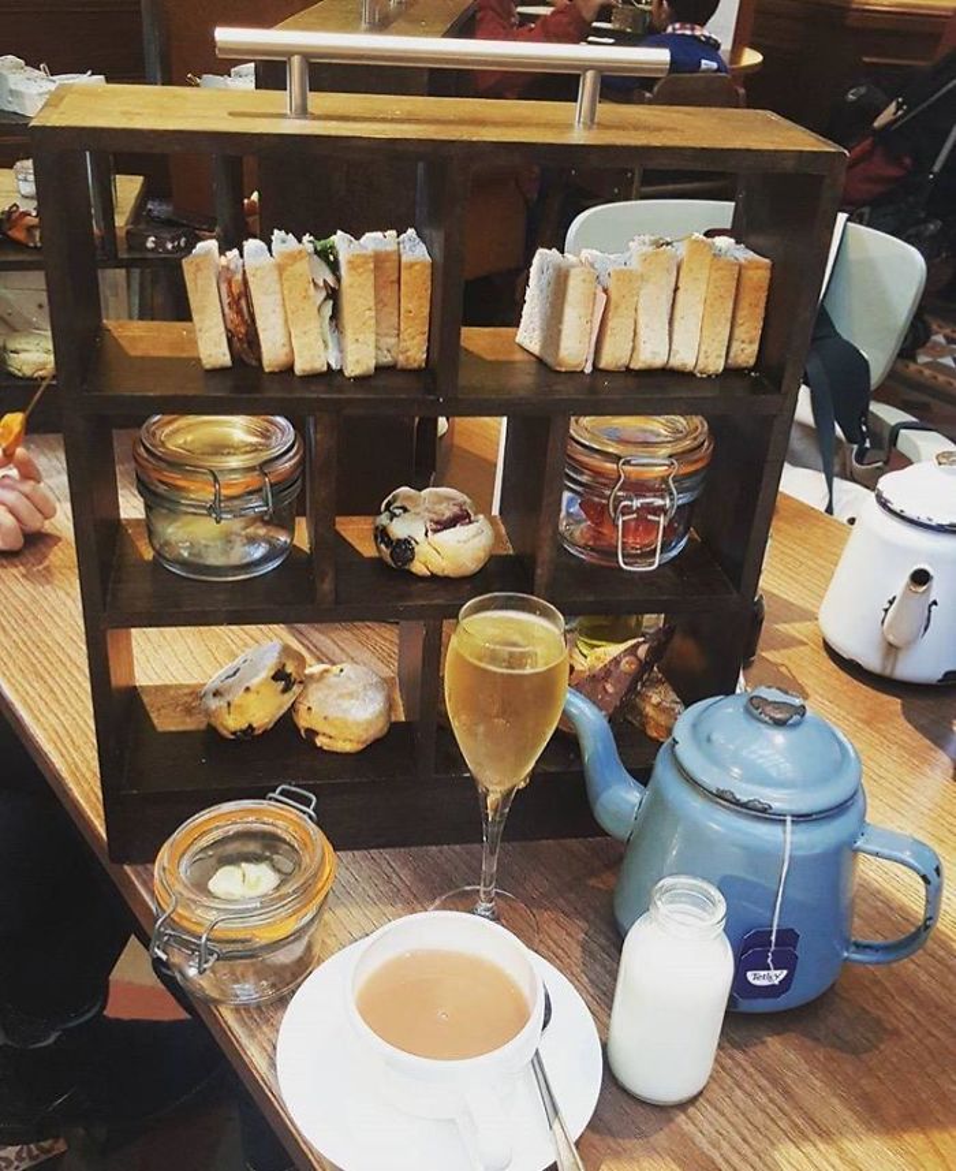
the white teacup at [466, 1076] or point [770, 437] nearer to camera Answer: The white teacup at [466, 1076].
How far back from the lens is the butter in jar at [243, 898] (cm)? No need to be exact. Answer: 96 centimetres.
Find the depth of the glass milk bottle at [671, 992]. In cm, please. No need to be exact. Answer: 90 centimetres.
